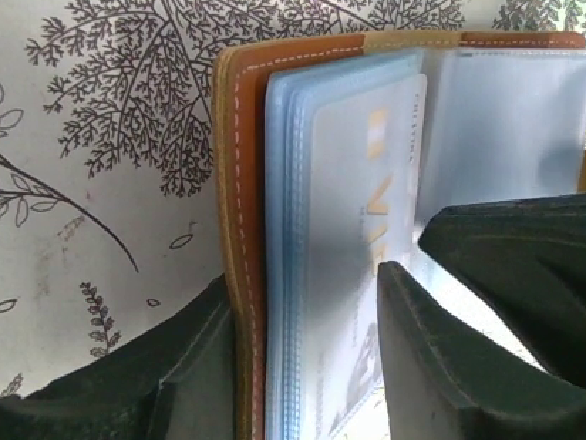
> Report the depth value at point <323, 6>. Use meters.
0.141 m
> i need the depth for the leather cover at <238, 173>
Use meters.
0.113 m
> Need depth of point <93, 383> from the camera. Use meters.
0.077 m
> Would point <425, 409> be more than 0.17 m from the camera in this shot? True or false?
false
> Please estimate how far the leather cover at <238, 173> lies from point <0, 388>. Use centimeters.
6.2 cm
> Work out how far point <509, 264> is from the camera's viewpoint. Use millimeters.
163 mm
